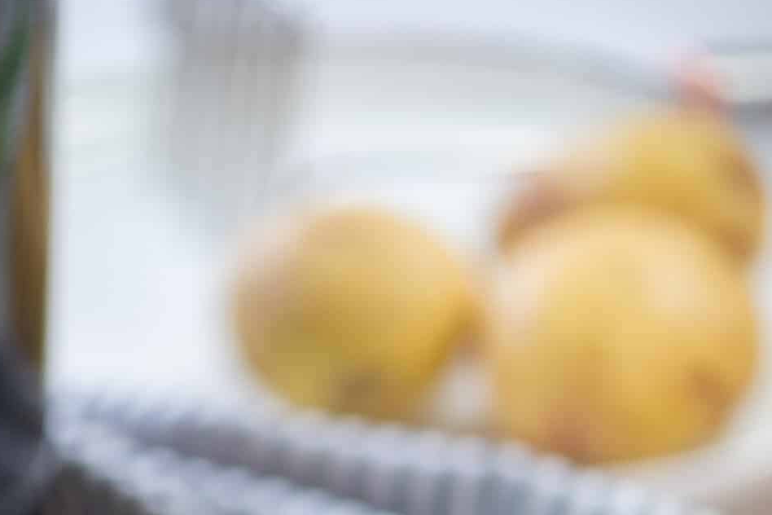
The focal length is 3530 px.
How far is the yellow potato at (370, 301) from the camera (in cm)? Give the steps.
Edge pixels: (228, 314), (479, 314)
Physical size: about 5.2 cm
Size in the image = 479 - 228 = 251 px
Depth = focal length * physical size / size in the image = 3530 * 5.2 / 251 = 73.1 cm
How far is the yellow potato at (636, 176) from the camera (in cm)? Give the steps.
Edge pixels: (503, 209), (765, 226)
Physical size: about 5.9 cm
Size in the image = sqrt((765 - 503)^2 + (226 - 209)^2) = 263 px
Depth = focal length * physical size / size in the image = 3530 * 5.9 / 263 = 79.2 cm
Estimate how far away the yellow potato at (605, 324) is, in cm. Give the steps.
Edge pixels: (483, 339), (762, 339)
Physical size: about 5.5 cm
Size in the image = 762 - 483 = 279 px
Depth = focal length * physical size / size in the image = 3530 * 5.5 / 279 = 69.6 cm
